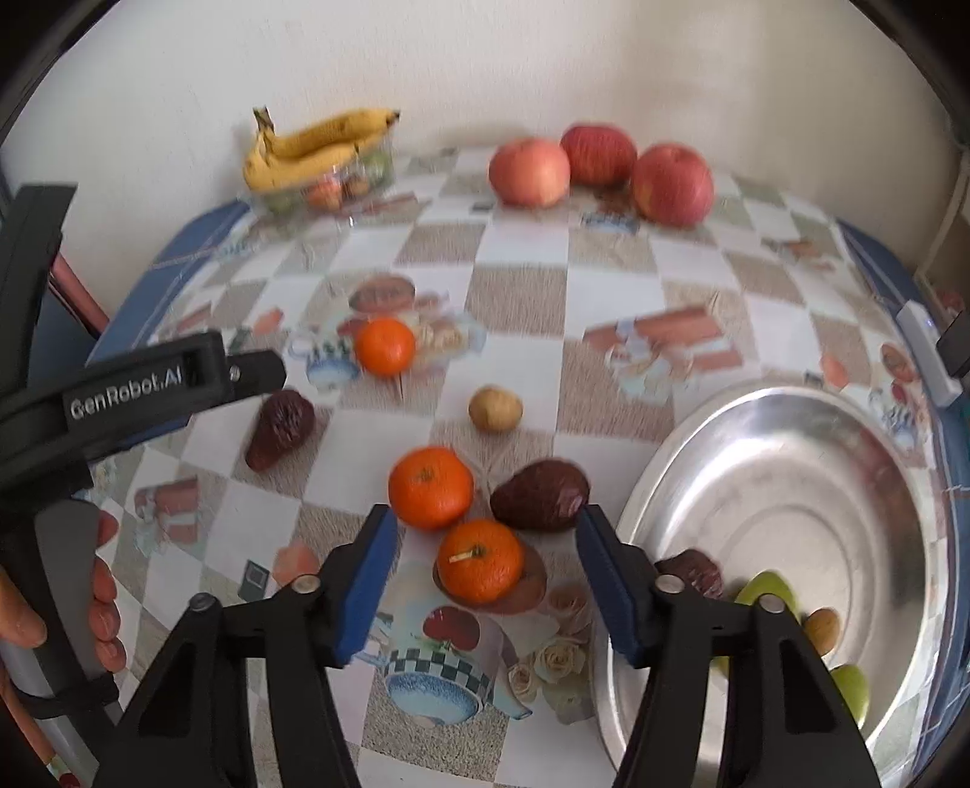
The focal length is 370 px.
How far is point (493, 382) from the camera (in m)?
0.218
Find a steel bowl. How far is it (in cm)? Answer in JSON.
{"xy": [786, 480], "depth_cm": 16.2}
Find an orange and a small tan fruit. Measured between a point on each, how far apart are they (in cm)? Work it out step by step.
Orange: at (479, 565), depth ~ 14.4 cm
Small tan fruit: at (493, 408), depth ~ 18.6 cm
Gap across the image ~ 6.5 cm
Depth gap = 18.6 - 14.4 = 4.2 cm
Total distance = sqrt(gap across the image**2 + depth gap**2) = sqrt(6.5**2 + 4.2**2) = 7.7 cm
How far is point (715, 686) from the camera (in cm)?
12.0
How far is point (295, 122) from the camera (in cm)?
35.9
